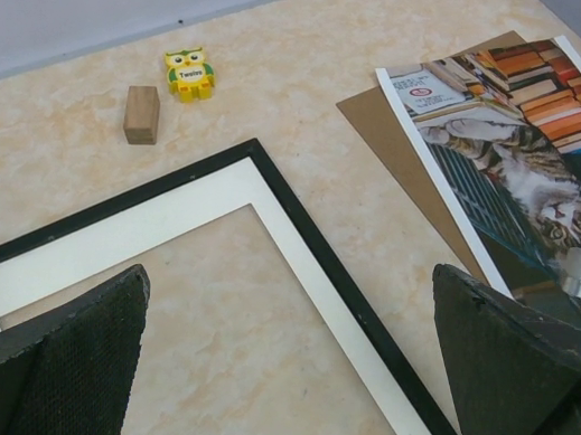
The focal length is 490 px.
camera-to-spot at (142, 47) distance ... 61 cm
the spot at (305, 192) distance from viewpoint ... 52 cm
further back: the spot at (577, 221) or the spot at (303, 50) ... The spot at (303, 50)
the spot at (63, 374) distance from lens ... 9 cm
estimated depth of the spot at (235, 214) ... 50 cm
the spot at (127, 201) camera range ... 49 cm
